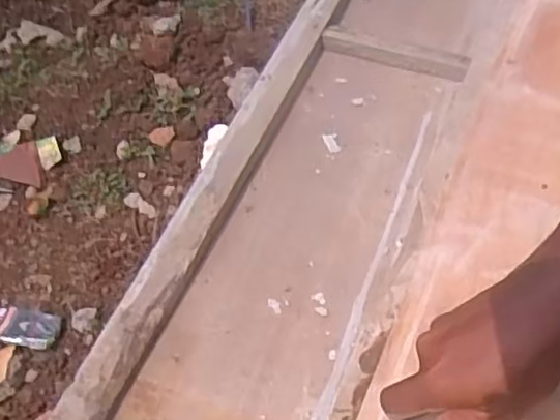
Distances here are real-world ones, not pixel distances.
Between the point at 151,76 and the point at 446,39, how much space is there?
1.657 feet

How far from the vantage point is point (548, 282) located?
1.169 ft

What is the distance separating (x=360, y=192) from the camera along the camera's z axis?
3.105ft

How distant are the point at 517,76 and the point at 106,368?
0.559 meters

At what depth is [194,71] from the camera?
1.134 meters

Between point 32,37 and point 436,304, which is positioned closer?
point 436,304

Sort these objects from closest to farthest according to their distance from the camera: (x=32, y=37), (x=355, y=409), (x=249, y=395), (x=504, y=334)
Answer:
(x=504, y=334)
(x=355, y=409)
(x=249, y=395)
(x=32, y=37)

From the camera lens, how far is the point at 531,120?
557 mm

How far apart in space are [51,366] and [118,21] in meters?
0.691

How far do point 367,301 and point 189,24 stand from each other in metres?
0.650

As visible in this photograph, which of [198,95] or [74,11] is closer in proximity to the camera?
[198,95]

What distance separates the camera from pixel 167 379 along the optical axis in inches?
31.37

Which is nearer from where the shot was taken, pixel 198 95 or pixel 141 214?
pixel 141 214

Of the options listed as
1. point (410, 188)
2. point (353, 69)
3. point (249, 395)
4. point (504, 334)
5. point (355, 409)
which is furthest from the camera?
point (353, 69)

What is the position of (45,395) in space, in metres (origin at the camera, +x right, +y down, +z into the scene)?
(-0.305, 0.242, 0.851)

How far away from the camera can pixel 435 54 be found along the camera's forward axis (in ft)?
3.450

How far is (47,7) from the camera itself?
1.320m

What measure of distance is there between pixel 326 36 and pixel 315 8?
0.207ft

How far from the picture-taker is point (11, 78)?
1.176m

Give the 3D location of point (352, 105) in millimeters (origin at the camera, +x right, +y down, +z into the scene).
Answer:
(117, -170, 1039)

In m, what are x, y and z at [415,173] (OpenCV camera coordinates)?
(0.198, -0.054, 0.938)

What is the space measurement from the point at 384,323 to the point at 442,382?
142 millimetres

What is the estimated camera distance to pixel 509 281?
377mm
